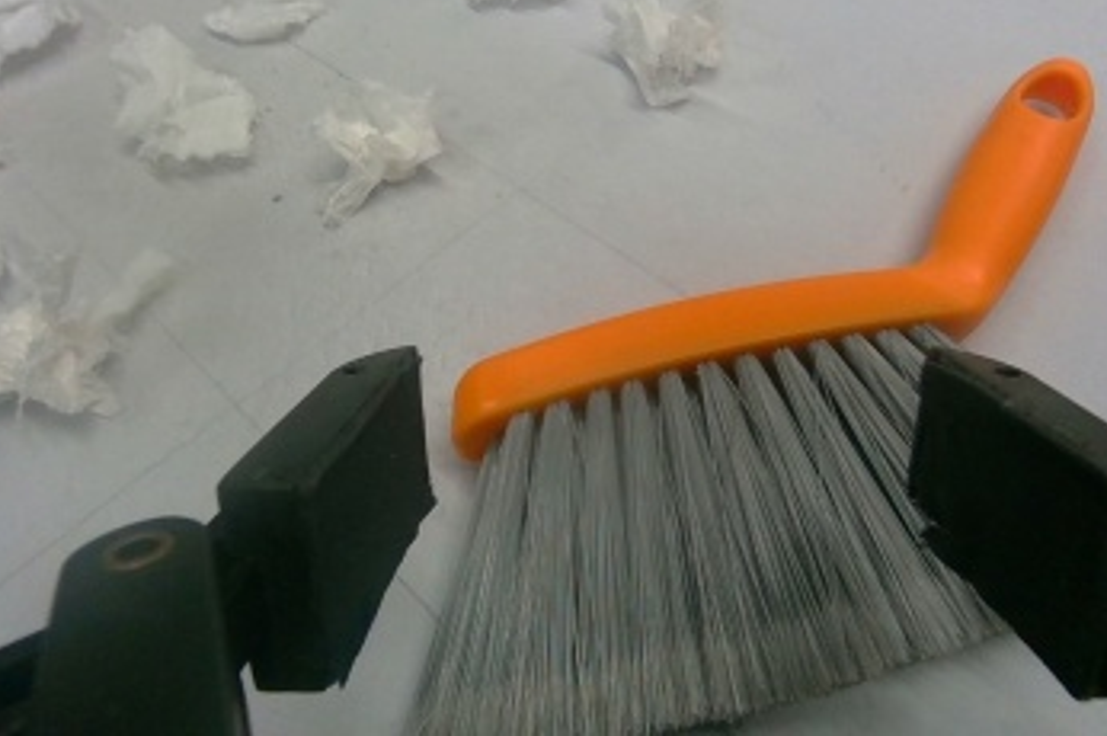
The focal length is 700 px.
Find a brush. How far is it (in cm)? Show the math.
Location: (705, 580)
Endpoints: (694, 300), (890, 666)
Size in pixels = √((890 - 694)² + (666 - 300)²) = 415 px
Real size ≈ 7.6 cm
Distance = focal length × real size / size in pixels = 700 × 7.6 / 415 = 12.8 cm
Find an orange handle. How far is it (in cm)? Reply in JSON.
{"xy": [759, 318], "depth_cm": 14.6}
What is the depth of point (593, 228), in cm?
18.7
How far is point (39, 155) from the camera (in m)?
0.206
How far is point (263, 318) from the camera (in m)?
0.172
